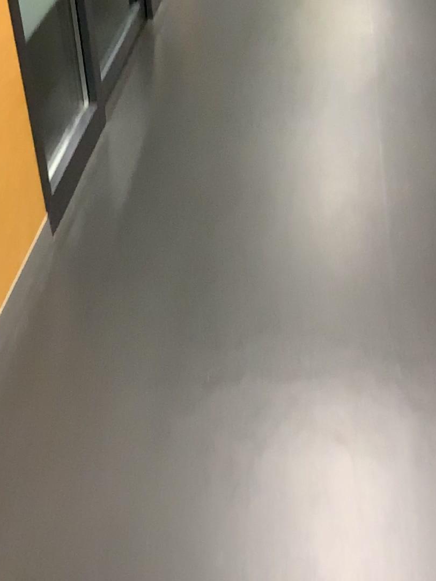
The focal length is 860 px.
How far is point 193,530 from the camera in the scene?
1578 millimetres

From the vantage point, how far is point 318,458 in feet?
5.54

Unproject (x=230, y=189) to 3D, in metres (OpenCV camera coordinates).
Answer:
(0.04, -0.29, 2.40)

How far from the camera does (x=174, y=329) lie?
6.47 feet

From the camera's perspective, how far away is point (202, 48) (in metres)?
3.21

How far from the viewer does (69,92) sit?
2.38 m

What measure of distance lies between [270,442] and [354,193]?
2.95ft

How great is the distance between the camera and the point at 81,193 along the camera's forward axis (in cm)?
247

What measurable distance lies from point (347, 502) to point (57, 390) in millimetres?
640

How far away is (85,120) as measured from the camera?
8.73ft

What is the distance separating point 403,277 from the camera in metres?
2.09

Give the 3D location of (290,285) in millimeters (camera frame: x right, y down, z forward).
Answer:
(174, -13, 2072)

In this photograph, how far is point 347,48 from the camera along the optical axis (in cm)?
314

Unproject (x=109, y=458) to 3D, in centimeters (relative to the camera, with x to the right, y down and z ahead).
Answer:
(-21, 32, 171)
